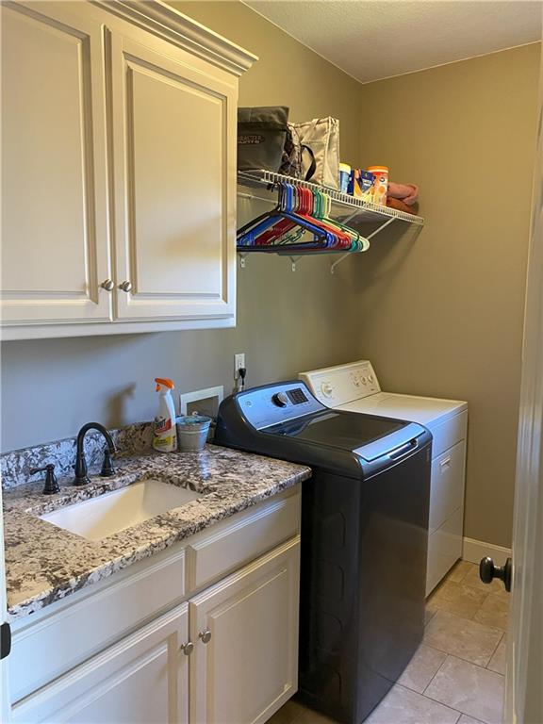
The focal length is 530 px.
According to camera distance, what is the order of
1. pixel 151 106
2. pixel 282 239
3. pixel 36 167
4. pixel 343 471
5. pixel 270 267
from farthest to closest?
pixel 270 267 → pixel 282 239 → pixel 343 471 → pixel 151 106 → pixel 36 167

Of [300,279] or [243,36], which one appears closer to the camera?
[243,36]

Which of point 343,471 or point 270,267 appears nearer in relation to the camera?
point 343,471

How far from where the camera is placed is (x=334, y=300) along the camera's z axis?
2.98 metres

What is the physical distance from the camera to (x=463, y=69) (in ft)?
8.89

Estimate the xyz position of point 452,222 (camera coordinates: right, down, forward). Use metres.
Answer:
(0.98, -0.75, 2.85)

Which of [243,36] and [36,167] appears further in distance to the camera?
[243,36]

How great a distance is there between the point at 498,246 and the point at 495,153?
0.47 metres

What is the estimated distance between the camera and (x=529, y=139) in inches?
102

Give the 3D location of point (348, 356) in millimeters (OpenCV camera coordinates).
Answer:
(460, -31, 3152)

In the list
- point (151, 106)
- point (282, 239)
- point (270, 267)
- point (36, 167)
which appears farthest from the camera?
point (270, 267)

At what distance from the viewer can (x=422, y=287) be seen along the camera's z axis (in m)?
2.97

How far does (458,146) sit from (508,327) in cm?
99

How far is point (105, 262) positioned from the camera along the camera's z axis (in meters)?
1.38

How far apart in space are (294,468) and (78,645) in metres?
0.85

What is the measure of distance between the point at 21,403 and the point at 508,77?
2.66m

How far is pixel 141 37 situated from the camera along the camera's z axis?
140cm

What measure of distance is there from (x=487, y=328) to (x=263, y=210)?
4.44 feet

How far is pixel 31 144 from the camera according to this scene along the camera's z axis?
1.19 metres

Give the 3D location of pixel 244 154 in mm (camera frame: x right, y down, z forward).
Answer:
(-96, -739, 1871)

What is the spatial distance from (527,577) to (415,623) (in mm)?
1733

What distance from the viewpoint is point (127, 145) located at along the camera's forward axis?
140 cm

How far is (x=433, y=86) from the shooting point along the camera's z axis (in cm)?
281
